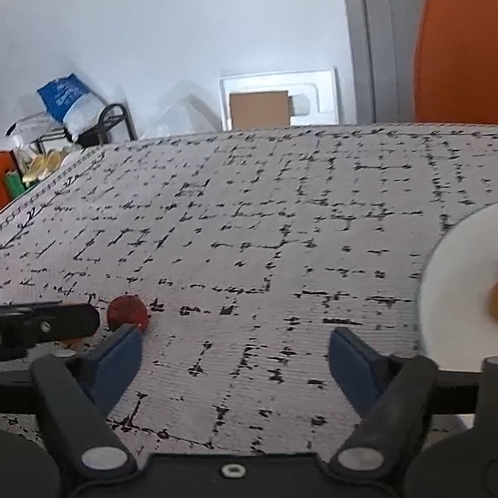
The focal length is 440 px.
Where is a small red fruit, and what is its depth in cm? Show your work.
Location: (125, 308)
Endpoints: (106, 312), (148, 314)
Size in pixels = √((148 - 106)² + (314 - 312)²) = 42 px
Physical size ≈ 2.4 cm
Depth = focal length · physical size / size in pixels = 440 · 2.4 / 42 = 25.1 cm
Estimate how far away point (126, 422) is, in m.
0.193
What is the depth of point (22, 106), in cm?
207.9
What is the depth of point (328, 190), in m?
0.346
